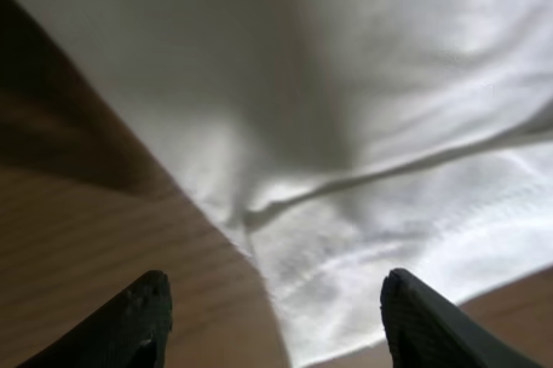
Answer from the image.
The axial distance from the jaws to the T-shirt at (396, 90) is 3.3 cm.
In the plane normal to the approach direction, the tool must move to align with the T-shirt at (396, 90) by 3.3 cm to the right and 4.0 cm up.
